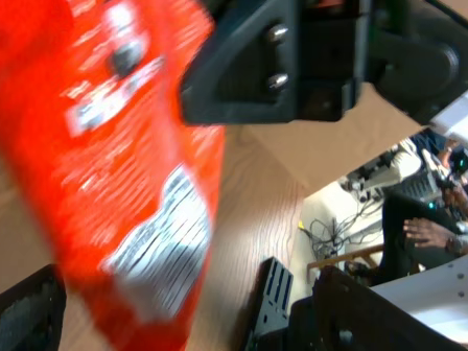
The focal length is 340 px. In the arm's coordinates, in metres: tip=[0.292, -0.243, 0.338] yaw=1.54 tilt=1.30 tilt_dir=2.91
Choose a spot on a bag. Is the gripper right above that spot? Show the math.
Bag: pixel (72, 46)
Going straight down, the gripper lands at: (143, 307)
Error right in the picture ≈ -0.053 m
Error up in the picture ≈ 0.033 m
Picture right, in the arm's axes = (cos(yaw), sin(yaw)) = (cos(1.54), sin(1.54)) = (0.031, 1.000)
Picture up, in the arm's axes = (-sin(yaw), cos(yaw)) = (-1.000, 0.031)
Move = error right × picture right + error up × picture up = -0.053 × (0.031, 1.000) + 0.033 × (-1.000, 0.031) = (-0.035, -0.052) m
Target = tip + move = (0.292, -0.243) + (-0.035, -0.052) = (0.257, -0.295) m
Distance to move = √((-0.035)² + (-0.052)²) = 0.063 m
Lined up (within 0.02 m)? 0.063 ≥ 0.02, so no
